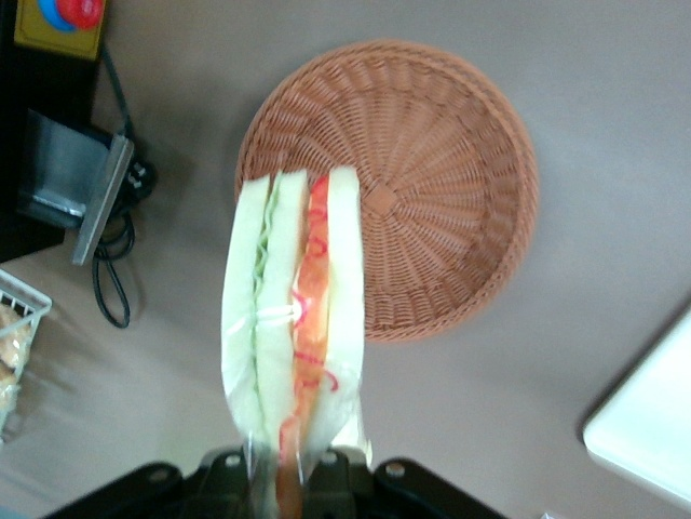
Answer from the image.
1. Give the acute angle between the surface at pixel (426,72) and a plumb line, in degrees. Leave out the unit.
27
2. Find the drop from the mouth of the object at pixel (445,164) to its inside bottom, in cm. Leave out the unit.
4.1
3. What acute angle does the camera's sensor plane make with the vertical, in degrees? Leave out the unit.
70
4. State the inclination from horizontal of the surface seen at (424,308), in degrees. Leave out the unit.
60
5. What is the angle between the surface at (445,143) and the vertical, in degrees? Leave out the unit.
85
